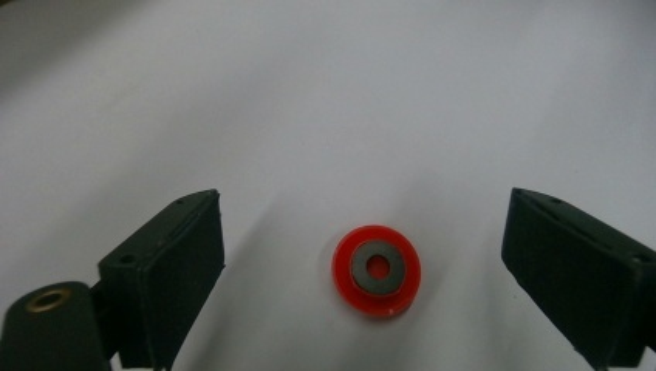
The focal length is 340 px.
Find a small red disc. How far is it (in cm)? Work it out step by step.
Location: (379, 305)
Endpoints: (376, 226), (376, 316)
Apparent size = 316 − 226 = 90 px
True size ≈ 2.8 cm
Distance = focal length × true size / apparent size = 340 × 2.8 / 90 = 10.6 cm
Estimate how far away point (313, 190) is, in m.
0.13
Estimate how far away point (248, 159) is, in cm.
13.1
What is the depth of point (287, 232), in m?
0.12
